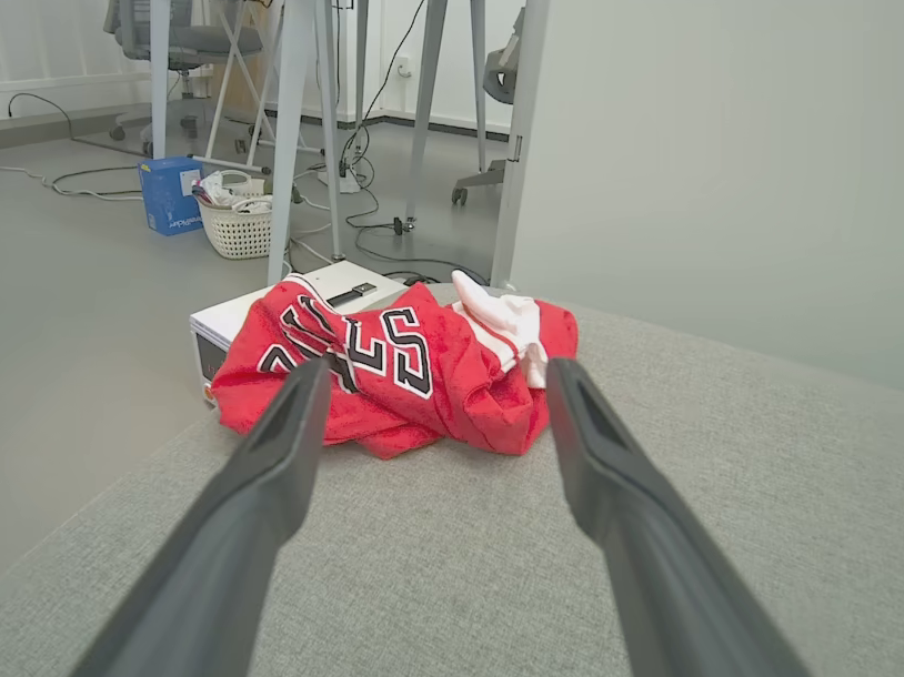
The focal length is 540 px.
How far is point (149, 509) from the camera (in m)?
0.29
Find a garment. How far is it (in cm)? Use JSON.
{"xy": [428, 382], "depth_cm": 30.8}
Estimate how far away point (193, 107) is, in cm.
241.9
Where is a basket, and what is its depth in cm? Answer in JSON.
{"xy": [240, 232], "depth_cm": 138.0}
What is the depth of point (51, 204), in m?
1.78
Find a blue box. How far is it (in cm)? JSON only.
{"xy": [171, 173], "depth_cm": 147.1}
